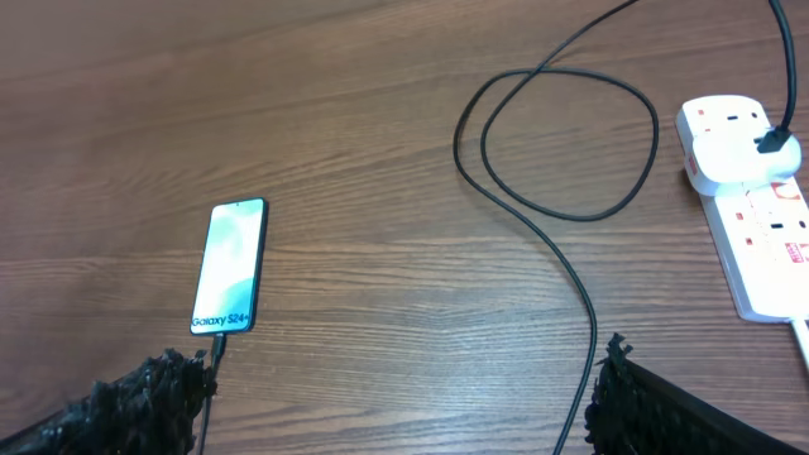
- Would the gripper have to move left or right to meet the phone at (223,315)?
1: left 2: right
- 1
- What forward advance puts the fingertips level with the phone at (223,315)?
1: 0.196 meters 2: 0.285 meters
- 2
